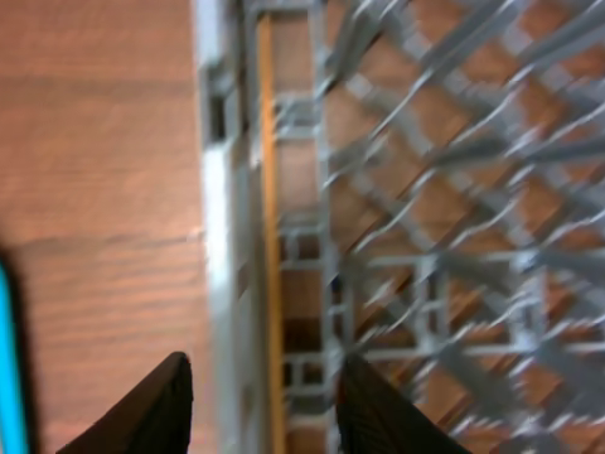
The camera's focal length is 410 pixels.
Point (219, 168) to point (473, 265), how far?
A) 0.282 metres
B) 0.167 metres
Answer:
B)
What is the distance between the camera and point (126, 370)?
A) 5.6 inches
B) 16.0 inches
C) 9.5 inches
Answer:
C)
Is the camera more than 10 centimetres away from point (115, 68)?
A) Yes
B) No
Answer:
A)
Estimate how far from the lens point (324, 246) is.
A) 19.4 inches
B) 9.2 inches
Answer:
B)
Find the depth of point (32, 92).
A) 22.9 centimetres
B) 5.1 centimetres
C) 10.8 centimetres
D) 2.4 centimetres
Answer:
A)
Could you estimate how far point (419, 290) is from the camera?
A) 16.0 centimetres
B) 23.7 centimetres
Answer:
B)
